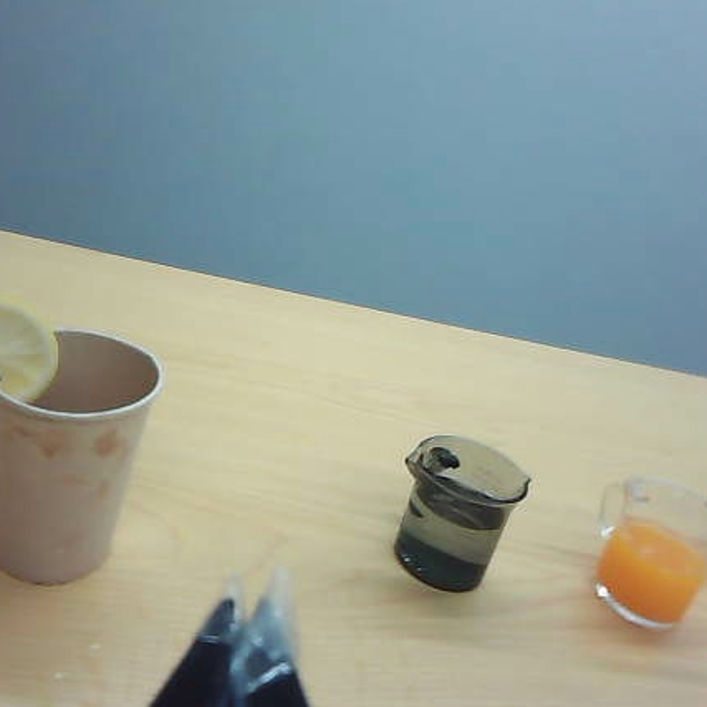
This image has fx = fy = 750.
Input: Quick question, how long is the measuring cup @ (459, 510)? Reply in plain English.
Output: Around 8.0 centimeters, longest side.
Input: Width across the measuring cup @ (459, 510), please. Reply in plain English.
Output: 4.8 centimeters or so.
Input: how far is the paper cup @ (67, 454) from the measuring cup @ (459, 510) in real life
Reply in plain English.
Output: My estimate is 18.8 centimeters.
